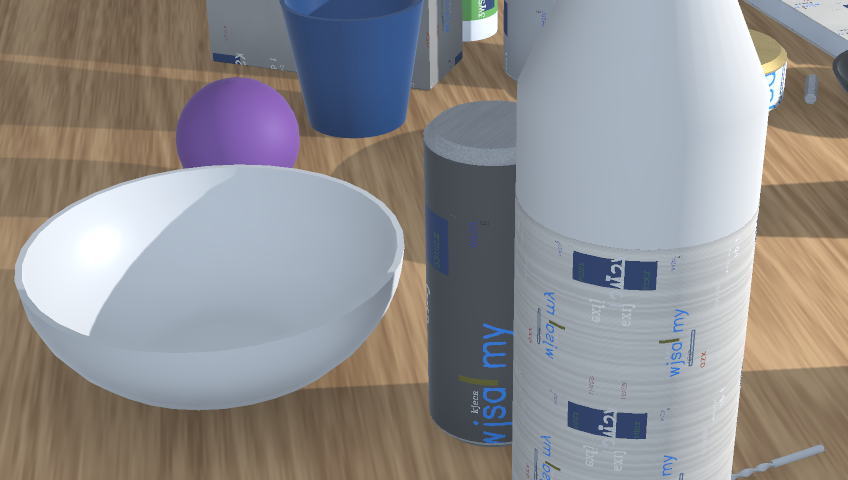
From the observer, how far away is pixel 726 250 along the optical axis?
16.77 inches

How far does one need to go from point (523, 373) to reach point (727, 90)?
0.12 meters

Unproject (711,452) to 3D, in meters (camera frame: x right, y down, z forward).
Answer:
(0.093, 0.069, 0.463)

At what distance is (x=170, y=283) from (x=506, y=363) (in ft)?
0.65

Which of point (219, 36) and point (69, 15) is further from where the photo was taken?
point (69, 15)

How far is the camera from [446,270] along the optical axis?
21.52 inches

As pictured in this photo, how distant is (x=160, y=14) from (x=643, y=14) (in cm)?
71.2

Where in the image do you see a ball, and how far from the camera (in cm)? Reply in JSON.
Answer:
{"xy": [237, 126], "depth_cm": 74.1}

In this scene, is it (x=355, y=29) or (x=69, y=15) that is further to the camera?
(x=69, y=15)

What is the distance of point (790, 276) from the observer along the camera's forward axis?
0.70 meters

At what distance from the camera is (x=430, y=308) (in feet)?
1.86

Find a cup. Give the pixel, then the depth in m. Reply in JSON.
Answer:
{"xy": [354, 62], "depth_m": 0.820}

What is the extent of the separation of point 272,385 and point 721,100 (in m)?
0.24

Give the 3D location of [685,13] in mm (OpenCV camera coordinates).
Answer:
(73, -63, 398)

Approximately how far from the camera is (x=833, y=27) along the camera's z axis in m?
0.95

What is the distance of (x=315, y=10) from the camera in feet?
2.87

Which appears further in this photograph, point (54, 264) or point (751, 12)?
point (751, 12)

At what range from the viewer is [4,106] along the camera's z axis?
0.91 metres

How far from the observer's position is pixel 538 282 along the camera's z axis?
44.2 centimetres
